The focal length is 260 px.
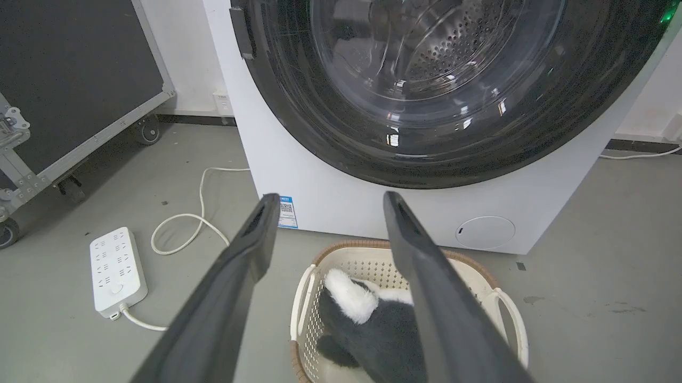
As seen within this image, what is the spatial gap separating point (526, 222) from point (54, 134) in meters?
1.174

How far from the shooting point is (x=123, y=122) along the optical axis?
2.896 feet

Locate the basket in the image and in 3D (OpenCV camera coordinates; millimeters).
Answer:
[351, 264], at (22, 145, 478)

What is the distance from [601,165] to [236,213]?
3.911ft

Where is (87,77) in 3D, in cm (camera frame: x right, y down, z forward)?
(-75.6, -32.4, 74.2)

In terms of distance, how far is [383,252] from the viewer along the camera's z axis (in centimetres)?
46.6

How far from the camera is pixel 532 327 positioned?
1.591 feet

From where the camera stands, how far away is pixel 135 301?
1.794 ft

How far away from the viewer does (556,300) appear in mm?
522

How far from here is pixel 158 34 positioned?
95.6cm

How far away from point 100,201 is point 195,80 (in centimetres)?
57.1

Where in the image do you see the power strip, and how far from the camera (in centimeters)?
(114,268), 58.7 centimeters

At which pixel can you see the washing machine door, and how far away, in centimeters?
(330,122), 40.8 centimeters

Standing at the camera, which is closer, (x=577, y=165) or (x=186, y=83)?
(x=577, y=165)

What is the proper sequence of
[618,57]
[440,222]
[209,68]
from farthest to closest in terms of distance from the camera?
1. [209,68]
2. [440,222]
3. [618,57]

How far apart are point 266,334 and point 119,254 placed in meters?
0.431

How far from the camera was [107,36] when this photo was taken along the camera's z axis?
79.3 centimetres

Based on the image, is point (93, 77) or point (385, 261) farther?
point (93, 77)

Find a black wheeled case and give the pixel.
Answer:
[68,68]

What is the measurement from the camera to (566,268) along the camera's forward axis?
57.4 centimetres

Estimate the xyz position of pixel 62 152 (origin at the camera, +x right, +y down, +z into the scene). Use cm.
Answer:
(-77.7, -9.3, 69.4)
